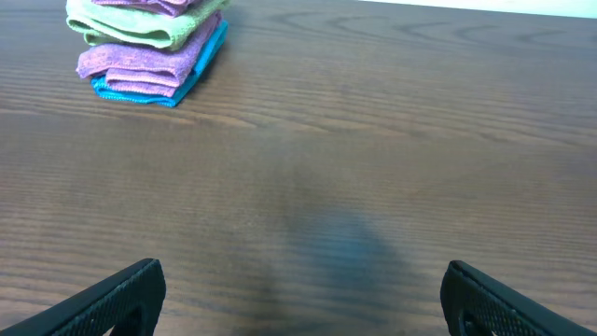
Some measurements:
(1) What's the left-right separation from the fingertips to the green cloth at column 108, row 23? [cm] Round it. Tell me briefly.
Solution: Maybe 18cm left.
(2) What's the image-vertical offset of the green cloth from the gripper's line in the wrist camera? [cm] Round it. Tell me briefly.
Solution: Just 7cm up.
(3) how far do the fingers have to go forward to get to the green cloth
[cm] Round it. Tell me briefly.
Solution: 24cm in the pointing direction.
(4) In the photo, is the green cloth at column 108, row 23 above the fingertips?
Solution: Yes.
